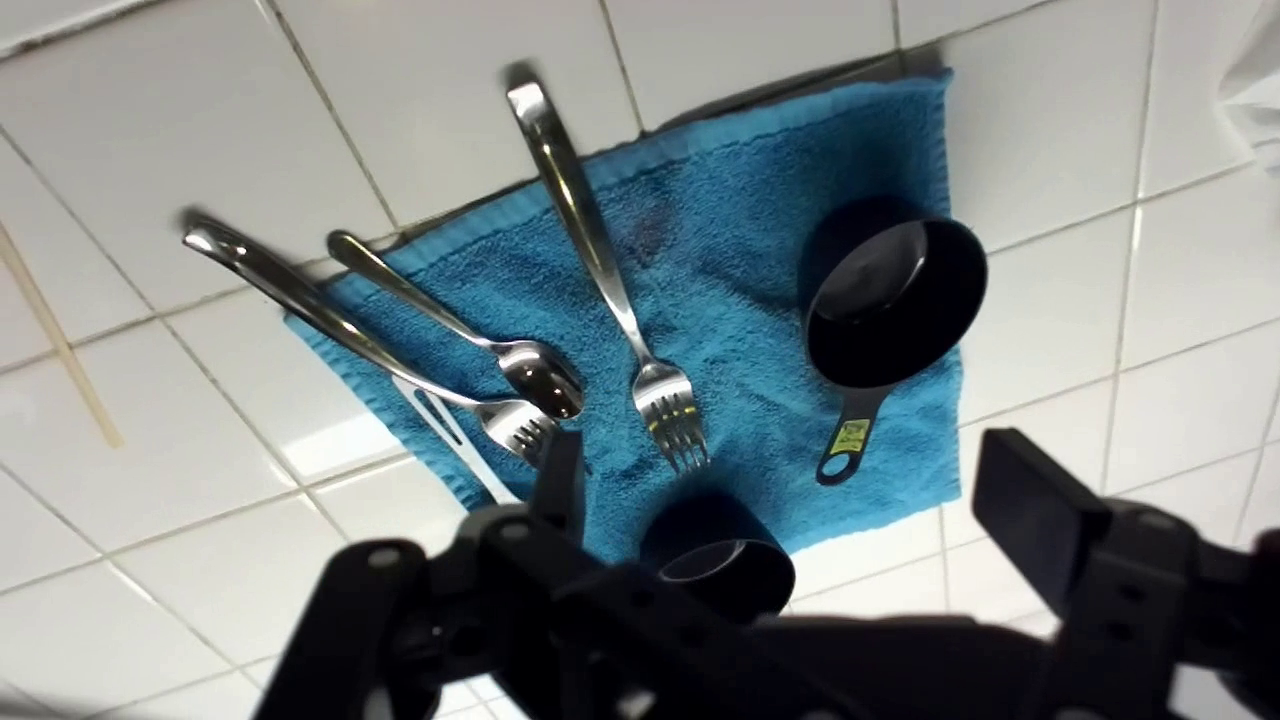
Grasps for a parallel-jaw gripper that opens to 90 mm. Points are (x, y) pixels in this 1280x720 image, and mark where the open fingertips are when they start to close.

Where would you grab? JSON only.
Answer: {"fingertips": [[811, 180], [855, 265]]}

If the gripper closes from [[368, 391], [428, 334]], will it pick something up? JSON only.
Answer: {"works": true}

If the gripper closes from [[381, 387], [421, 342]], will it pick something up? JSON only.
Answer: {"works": true}

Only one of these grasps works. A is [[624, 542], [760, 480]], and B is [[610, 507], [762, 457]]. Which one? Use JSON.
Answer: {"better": "A", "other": "misses"}

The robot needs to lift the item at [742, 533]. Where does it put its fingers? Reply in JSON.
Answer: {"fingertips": [[627, 539], [772, 488]]}

